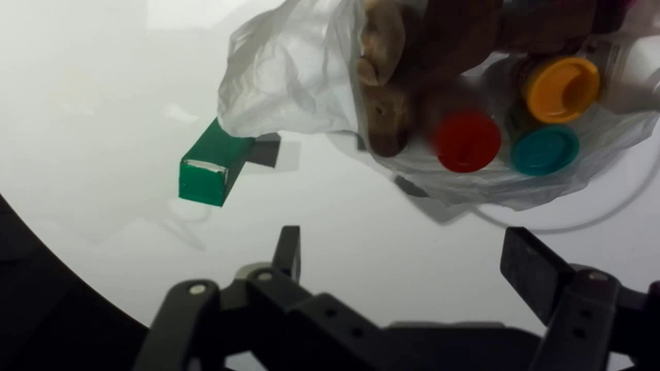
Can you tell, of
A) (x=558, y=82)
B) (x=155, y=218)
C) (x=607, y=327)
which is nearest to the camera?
(x=607, y=327)

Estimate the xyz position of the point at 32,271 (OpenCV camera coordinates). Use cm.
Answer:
(-100.7, 28.0, 127.2)

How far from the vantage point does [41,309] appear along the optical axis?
4.189 feet

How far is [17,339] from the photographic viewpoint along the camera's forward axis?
117.3 centimetres

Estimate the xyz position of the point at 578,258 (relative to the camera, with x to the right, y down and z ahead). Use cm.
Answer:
(29.4, 8.5, 45.3)

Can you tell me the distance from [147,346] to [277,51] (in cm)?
17.8

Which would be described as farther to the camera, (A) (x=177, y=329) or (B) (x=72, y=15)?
(B) (x=72, y=15)

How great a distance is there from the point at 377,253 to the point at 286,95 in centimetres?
27.6

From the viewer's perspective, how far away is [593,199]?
16.06 inches

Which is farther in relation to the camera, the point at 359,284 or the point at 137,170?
the point at 359,284

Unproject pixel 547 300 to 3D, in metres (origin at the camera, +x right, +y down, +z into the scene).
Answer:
(0.073, 0.038, 0.128)

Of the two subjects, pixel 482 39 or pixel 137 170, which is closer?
pixel 482 39

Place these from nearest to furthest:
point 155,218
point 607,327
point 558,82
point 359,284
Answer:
point 607,327 → point 558,82 → point 155,218 → point 359,284

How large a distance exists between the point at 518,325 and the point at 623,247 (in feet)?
0.548

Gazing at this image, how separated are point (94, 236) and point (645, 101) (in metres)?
0.563

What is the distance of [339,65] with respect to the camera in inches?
9.95

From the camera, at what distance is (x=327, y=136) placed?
1.236 feet

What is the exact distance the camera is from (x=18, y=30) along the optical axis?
338 millimetres

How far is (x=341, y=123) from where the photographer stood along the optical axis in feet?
0.902

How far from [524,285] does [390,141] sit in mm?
183

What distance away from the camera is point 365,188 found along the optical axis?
408 millimetres

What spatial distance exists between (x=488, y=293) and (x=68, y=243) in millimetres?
539

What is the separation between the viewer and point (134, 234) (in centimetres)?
46.2
